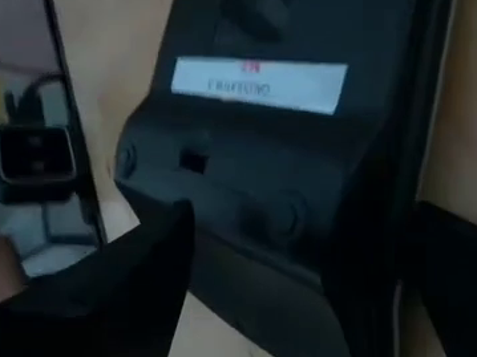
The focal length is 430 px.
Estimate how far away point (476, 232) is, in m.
0.082
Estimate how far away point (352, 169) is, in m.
0.089
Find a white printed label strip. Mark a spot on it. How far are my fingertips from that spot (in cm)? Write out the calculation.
Where the fingertips would meet: at (303, 217), depth ≈ 10.9 cm
White printed label strip: at (299, 86), depth ≈ 10.7 cm
Forward = object depth - fingertip depth = 10.7 - 10.9 = -0.2 cm
Right of the fingertips ≈ -0.1 cm
Down from the fingertips ≈ -3.3 cm
Distance = √(forward² + right² + down²) = √((-0.2)² + (-0.1)² + (-3.3)²) = 3.3 cm
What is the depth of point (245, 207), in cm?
10.6
